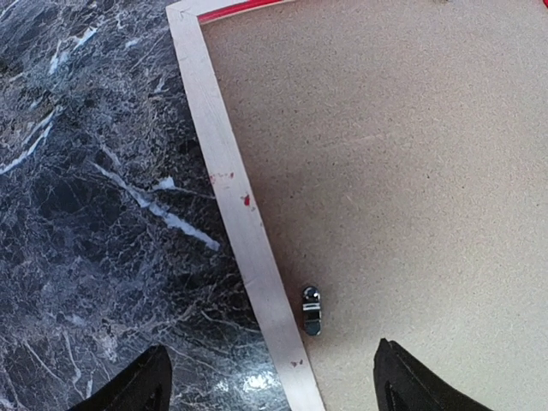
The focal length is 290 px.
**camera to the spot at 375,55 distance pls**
131mm.

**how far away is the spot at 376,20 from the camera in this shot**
133mm.

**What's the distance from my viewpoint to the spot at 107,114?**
145mm.

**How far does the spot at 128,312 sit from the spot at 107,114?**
110mm.

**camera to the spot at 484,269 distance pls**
125mm.

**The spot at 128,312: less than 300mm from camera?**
Yep.

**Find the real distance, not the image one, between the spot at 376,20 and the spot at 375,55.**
25mm.

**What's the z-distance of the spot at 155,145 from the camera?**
143mm.

